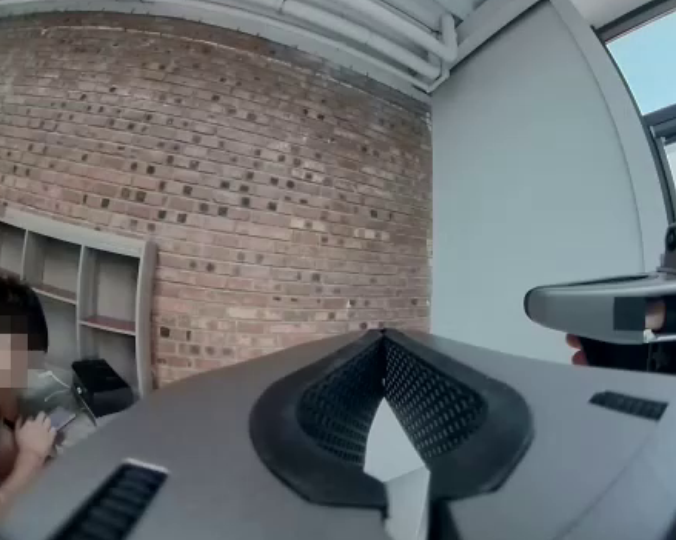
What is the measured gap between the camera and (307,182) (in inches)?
41.26

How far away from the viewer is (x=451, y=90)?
45.99 inches

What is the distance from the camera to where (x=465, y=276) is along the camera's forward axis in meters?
1.142

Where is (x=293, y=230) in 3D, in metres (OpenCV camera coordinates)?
(-0.202, -0.174, 1.036)

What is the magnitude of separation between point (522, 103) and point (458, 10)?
0.826 m

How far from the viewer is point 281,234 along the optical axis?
1018 millimetres

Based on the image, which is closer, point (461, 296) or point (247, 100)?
point (247, 100)

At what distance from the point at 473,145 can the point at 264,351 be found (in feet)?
5.015

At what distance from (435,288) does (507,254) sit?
0.483 m

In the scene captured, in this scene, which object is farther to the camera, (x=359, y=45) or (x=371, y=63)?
(x=371, y=63)

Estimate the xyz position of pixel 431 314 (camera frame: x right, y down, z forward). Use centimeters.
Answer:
(55.2, 28.5, 133.9)

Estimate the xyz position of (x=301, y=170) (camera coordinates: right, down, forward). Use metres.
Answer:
(-0.186, -0.463, 1.035)

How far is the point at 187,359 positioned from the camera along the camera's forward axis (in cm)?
89.5

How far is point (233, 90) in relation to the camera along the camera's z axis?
884 mm

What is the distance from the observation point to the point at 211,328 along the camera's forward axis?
930 millimetres

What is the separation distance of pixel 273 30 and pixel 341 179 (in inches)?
37.51

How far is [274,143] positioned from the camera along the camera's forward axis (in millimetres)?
981

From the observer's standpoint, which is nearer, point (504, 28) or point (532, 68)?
point (532, 68)

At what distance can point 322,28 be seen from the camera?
0.837 m

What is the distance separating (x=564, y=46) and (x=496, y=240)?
45.47 inches

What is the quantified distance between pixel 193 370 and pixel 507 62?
2257 millimetres
